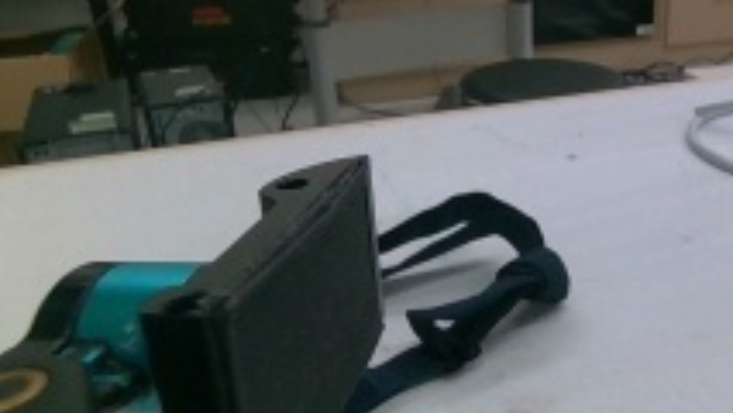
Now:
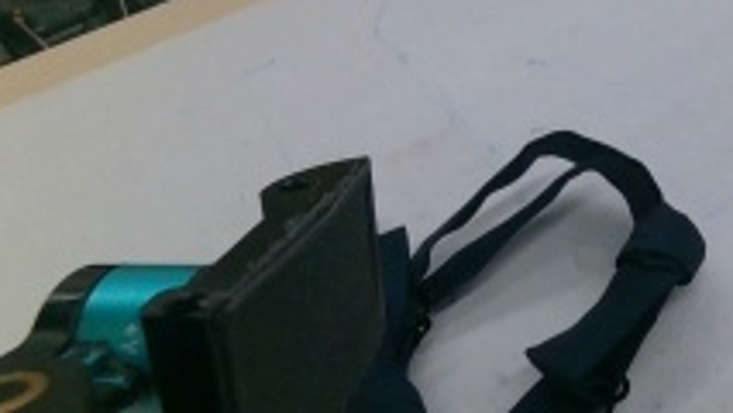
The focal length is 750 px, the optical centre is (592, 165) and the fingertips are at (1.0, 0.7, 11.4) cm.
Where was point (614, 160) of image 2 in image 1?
[514, 216]
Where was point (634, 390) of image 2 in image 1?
[485, 363]
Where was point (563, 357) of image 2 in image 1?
[434, 318]
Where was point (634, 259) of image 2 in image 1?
[509, 270]
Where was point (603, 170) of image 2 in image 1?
[504, 230]
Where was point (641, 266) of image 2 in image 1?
[512, 274]
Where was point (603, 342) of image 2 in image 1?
[467, 311]
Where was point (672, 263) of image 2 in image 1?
[537, 272]
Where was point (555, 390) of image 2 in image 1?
[422, 350]
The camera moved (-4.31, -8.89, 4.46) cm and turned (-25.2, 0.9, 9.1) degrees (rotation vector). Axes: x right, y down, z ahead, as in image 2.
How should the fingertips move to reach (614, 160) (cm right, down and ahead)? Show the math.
Match in image 1: (514, 216)
Lens distortion: small
Corrected for the turn = (514, 216) rotated by (25.2, -0.9, -9.1) degrees = (478, -112)
Disparity in y = -112 - 160 = -272 px
Pixels from centre = -112 - 165 = -277 px
Depth = (focal length * move down - pixels from centre * move ahead) / disparity = (750 * (-8.89) - (-277) * 4.46) / (-272) = (-6667.5 - (-1235.42)) / (-272) = -5432.08 / (-272) = 20.0 cm
Right of the camera = (x - centre x) * depth / focal length = (614 - 592) * 20.0 / 750 = 0.6 cm
Down from the camera = (y - centre y) * depth / focal length = (160 - 165) * 20.0 / 750 = -0.1 cm
Offset = (right, down, depth) - fingertips = (0.6, -0.1, 20.0) - (1.0, 0.7, 11.4) = (-0.4, -0.8, 8.6) cm
Would closing now pinch that exact spot? no
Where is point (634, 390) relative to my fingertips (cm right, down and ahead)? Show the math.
Match in image 1: (485, 363)
Lens distortion: small
Corrected for the turn = (485, 363) rotated by (25.2, -0.9, -9.1) degrees = (481, 44)
Disparity in y = 44 - 390 = -346 px
Pixels from centre = 44 - 165 = -121 px
Depth = (focal length * move down - pixels from centre * move ahead) / disparity = (750 * (-8.89) - (-121) * 4.46) / (-346) = (-6667.5 - (-539.66)) / (-346) = -6127.84 / (-346) = 17.7 cm
Right of the camera = (x - centre x) * depth / focal length = (634 - 592) * 17.7 / 750 = 1.0 cm
Down from the camera = (y - centre y) * depth / focal length = (390 - 165) * 17.7 / 750 = 5.3 cm
Offset = (right, down, depth) - fingertips = (1.0, 5.3, 17.7) - (1.0, 0.7, 11.4) = (0.0, 4.6, 6.3) cm
Would closing now pinch that exact spot? no
